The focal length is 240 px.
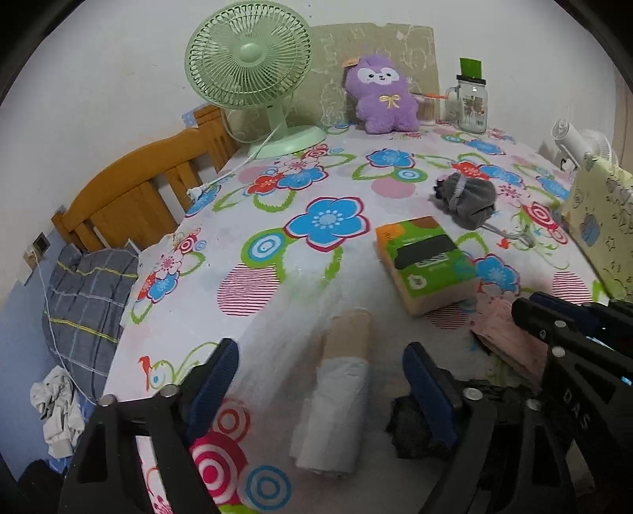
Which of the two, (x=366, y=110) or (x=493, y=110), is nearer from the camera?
(x=366, y=110)

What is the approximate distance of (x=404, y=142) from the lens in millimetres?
375

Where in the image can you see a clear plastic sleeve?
[293, 320]

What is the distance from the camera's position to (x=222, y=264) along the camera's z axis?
22.6 centimetres

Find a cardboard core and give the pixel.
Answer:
[336, 399]

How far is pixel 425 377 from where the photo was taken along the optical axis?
0.085 metres

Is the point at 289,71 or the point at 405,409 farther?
the point at 289,71

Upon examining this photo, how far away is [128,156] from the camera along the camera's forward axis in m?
0.486

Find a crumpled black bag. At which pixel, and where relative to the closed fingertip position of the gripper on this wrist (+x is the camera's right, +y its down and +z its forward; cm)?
(415, 427), offset (4.6, 3.7, -3.8)

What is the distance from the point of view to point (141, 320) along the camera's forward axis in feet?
0.634

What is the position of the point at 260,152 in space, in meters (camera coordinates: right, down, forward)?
(-0.117, -0.246, 0.429)

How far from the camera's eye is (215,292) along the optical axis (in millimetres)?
201

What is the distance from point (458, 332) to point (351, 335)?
2.77 inches

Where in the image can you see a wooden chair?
(131, 190)

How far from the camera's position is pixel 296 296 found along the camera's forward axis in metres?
0.182

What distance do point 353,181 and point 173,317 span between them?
10.09 inches

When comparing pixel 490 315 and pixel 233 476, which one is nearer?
pixel 233 476

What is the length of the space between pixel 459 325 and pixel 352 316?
2.88 inches

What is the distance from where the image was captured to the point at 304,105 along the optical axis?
0.498 metres

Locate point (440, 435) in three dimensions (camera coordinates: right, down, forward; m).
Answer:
(0.041, 0.053, 0.061)

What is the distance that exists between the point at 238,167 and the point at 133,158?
16.61 inches
